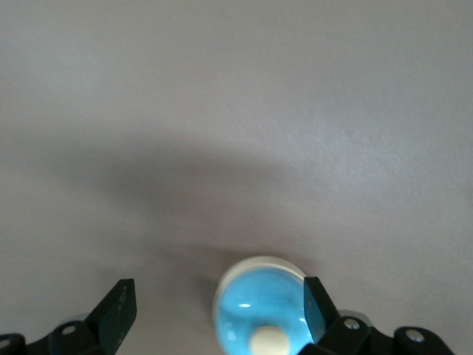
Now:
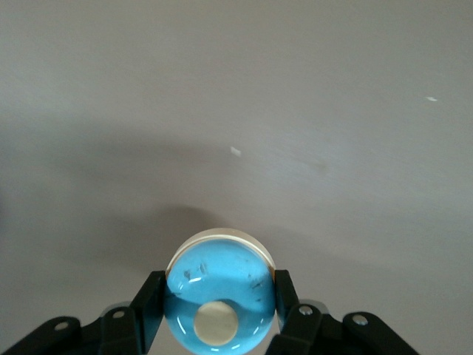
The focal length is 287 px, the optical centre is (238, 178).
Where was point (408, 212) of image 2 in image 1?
[354, 10]
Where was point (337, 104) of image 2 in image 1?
out of view
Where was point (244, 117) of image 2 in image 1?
out of view
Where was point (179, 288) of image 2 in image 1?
moved
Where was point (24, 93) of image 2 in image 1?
out of view
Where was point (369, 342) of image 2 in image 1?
on the gripper
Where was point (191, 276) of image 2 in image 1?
moved
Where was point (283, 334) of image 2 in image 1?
on the gripper
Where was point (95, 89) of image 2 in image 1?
out of view
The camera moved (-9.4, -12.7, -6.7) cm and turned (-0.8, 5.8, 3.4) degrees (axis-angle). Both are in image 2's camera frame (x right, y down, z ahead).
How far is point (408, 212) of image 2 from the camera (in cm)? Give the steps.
Same point in image 1: (354, 10)
Lens distortion: small
Corrected for the turn = (354, 10) rotated by (0.8, -5.8, -3.4) degrees = (312, 5)
Disparity in y = 5 - 212 = -207 px
Pixels from centre = 5 - 178 = -173 px
Depth = (focal length × move down - pixels from centre × move ahead) / disparity = (287 × (-12.7) - (-173) × (-6.7)) / (-207) = (-3644.9 - 1159.1) / (-207) = -4804 / (-207) = 23.2 cm
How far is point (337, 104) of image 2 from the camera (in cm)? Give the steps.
Same point in image 1: out of view, so can't triangulate
Depth by eye ≈ 22.1 cm
